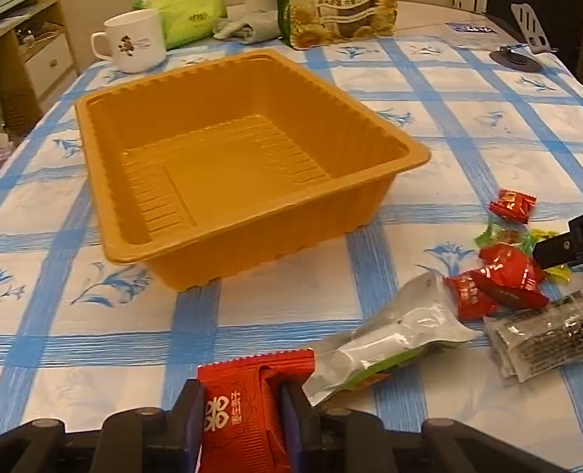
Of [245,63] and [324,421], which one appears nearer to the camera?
[324,421]

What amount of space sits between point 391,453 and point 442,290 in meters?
0.220

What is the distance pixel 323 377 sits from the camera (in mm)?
232

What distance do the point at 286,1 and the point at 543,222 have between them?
0.468m

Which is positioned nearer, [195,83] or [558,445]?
[558,445]

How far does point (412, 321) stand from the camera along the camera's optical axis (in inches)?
9.98

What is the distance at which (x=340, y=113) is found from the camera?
37.2 centimetres

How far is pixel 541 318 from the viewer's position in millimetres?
248

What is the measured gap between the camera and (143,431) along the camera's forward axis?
0.281 ft

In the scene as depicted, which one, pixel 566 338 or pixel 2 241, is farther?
pixel 2 241

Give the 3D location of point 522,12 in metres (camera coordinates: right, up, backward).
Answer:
(0.346, 0.335, -0.578)

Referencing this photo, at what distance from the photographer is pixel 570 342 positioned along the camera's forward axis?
23.7cm

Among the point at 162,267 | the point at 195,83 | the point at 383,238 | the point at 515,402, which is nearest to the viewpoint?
the point at 515,402

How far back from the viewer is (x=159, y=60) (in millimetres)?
644

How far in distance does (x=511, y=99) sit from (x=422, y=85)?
0.115 meters

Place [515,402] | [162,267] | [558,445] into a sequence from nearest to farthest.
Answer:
[558,445]
[515,402]
[162,267]

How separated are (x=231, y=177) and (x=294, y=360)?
0.906ft

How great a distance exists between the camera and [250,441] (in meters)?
0.122

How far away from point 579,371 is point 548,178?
21.3 centimetres

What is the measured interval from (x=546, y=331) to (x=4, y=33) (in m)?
1.276

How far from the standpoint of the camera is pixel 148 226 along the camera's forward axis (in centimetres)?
35.7

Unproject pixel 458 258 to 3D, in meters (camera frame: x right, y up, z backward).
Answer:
(0.119, -0.014, -0.318)

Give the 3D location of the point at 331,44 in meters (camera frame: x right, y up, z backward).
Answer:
(0.065, 0.292, -0.673)
